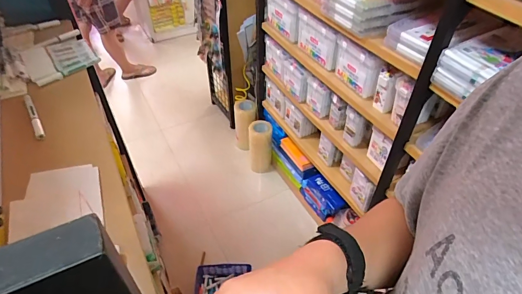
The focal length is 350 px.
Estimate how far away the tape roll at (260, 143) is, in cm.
194.0
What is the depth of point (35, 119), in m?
0.623
